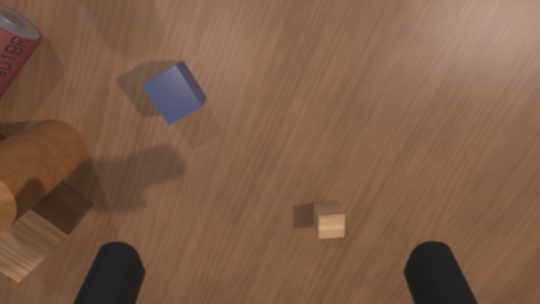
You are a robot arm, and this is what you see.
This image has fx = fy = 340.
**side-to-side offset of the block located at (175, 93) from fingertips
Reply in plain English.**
5.7 cm left, approximately.

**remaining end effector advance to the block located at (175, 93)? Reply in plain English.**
Approximately 10.2 cm.

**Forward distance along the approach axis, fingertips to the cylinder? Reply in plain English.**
6.3 cm in the pointing direction.

